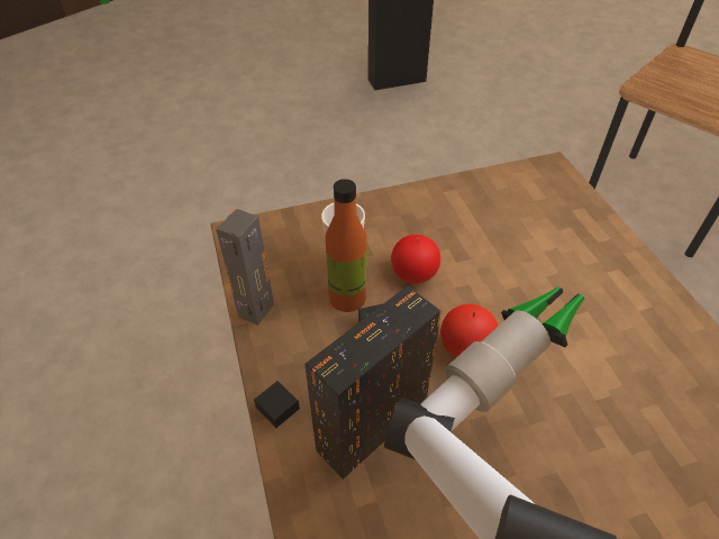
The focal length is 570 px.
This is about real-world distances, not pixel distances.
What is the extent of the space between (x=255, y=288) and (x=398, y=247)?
0.772 feet

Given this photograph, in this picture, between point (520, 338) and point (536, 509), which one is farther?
point (520, 338)

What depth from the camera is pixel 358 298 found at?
35.23 inches

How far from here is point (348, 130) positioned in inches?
94.71

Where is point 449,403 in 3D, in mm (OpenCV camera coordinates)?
(96, 143, 612)

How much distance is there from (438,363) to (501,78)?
218.6 cm

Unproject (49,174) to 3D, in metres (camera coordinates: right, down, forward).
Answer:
(-1.192, -0.366, 2.213)

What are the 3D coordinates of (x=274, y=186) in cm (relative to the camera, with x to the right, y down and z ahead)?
(-31.9, -31.0, 216.0)

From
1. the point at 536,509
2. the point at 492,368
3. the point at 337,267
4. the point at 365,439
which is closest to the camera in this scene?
the point at 536,509

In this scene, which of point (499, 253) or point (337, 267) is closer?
point (337, 267)

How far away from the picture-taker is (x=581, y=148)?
2317 mm

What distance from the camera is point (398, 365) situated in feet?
2.120

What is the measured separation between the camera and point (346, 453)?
2.245 feet

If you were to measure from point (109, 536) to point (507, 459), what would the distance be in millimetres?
1024

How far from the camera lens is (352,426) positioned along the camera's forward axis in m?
0.649

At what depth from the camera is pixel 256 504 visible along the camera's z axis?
1.367 m

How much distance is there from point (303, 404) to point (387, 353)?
0.241 meters

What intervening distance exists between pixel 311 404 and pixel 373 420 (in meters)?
0.081

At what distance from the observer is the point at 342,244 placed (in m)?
0.804

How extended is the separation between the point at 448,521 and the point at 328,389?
0.833 ft

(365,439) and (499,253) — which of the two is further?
(499,253)

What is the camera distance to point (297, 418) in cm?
78.7

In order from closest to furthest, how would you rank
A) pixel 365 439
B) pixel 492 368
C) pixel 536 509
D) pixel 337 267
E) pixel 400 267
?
pixel 536 509 < pixel 492 368 < pixel 365 439 < pixel 337 267 < pixel 400 267
